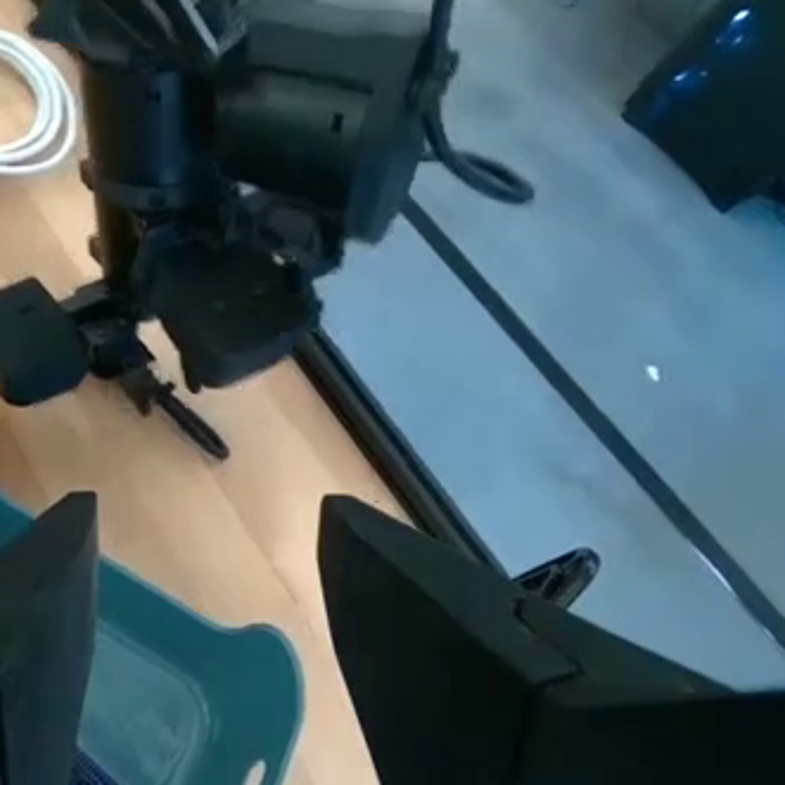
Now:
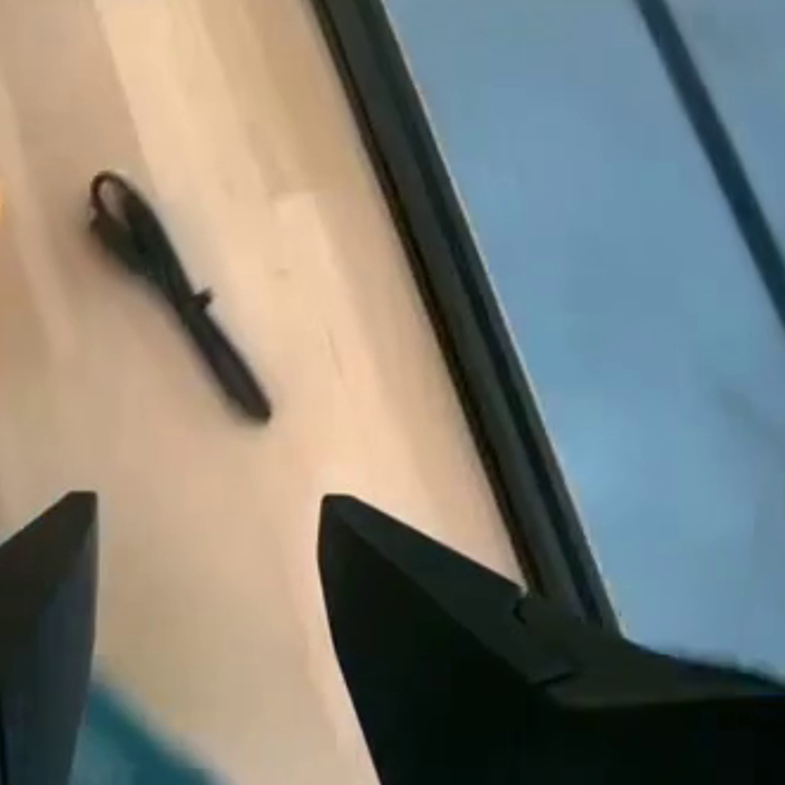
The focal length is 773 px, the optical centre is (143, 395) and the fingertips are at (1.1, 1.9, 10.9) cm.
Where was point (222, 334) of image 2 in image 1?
[186, 408]
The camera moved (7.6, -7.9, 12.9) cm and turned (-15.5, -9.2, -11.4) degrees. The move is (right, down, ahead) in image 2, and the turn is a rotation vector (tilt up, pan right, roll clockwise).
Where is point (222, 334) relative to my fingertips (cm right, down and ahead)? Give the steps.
In image 1: (186, 408)
Lens distortion: small
With the camera's turn undone = (186, 408) rotated by (15.5, 9.2, 11.4) degrees = (334, 215)
Parallax in y = 215 - 334 = -119 px
Pixels from centre = 215 - 395 = -180 px
Depth = (focal length * move down - pixels from centre * move ahead) / parallax = (773 * (-7.9) - (-180) * 12.9) / (-119) = (-6106.7 - (-2322)) / (-119) = -3784.7 / (-119) = 31.8 cm
Right of the camera = (x - centre x) * depth / focal length = (222 - 143) * 31.8 / 773 = 3.2 cm
Down from the camera = (y - centre y) * depth / focal length = (334 - 395) * 31.8 / 773 = -2.5 cm
Offset = (right, down, depth) - fingertips = (3.2, -2.5, 31.8) - (1.1, 1.9, 10.9) = (2.1, -4.4, 20.9) cm
Between the fingers? no
